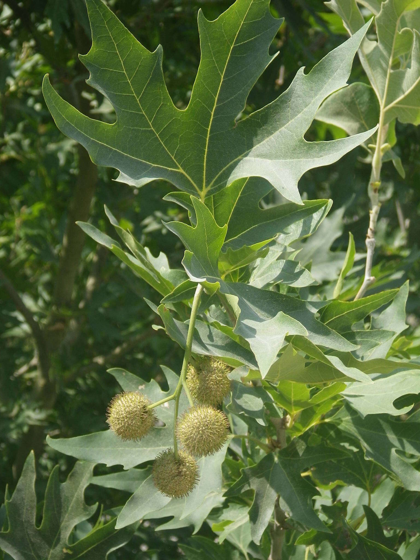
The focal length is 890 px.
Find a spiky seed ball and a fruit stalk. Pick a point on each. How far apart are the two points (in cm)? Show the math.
Spiky seed ball: pixel (203, 430), depth ~ 43.2 cm
Fruit stalk: pixel (185, 363), depth ~ 41.4 cm
Gap across the image ~ 3.5 cm
Depth gap = 43.2 - 41.4 = 1.8 cm
Total distance = sqrt(gap across the image**2 + depth gap**2) = sqrt(3.5**2 + 1.8**2) = 3.9 cm
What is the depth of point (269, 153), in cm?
44.9
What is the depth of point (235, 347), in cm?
42.7
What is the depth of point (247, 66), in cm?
44.6
